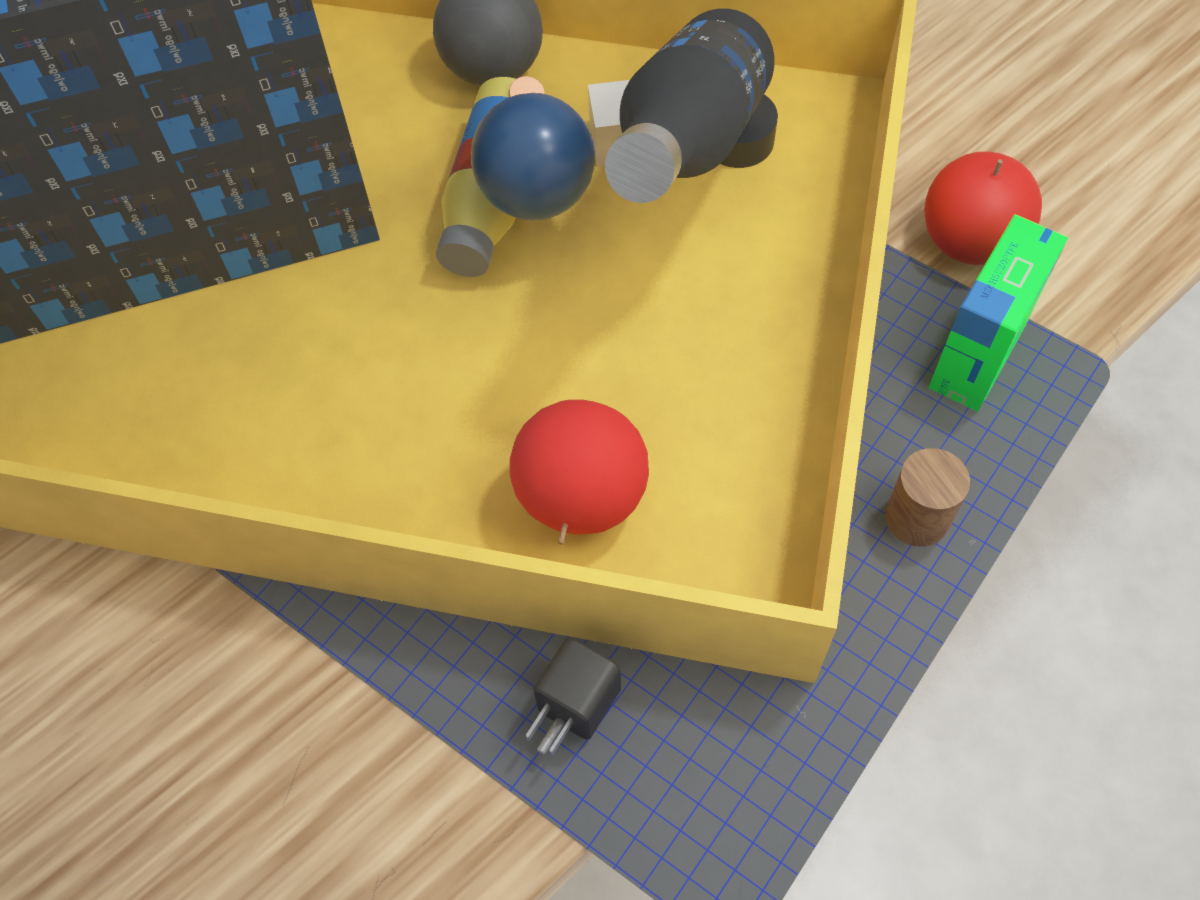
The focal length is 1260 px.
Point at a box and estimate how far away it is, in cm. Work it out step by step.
Position in the image: (996, 311)
Endpoints: (951, 398), (1038, 225)
Size in the image = √((1038 - 951)² + (398 - 225)²) = 194 px
Actual size ≈ 9.9 cm
Distance from the camera = focal length × actual size / size in the image = 1260 × 9.9 / 194 = 64.3 cm
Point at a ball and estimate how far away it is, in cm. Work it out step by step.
Position in the image: (487, 37)
Endpoints: (434, 43), (541, 43)
Size in the image = 541 - 434 = 107 px
Actual size ≈ 6.4 cm
Distance from the camera = focal length × actual size / size in the image = 1260 × 6.4 / 107 = 75.4 cm
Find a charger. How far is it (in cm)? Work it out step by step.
Position in the image: (574, 693)
Endpoints: (538, 750), (599, 653)
Size in the image = √((599 - 538)² + (750 - 653)²) = 115 px
Actual size ≈ 5.4 cm
Distance from the camera = focal length × actual size / size in the image = 1260 × 5.4 / 115 = 59.2 cm
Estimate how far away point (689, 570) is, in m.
0.630
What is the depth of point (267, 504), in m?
0.653
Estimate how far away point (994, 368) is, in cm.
63.5
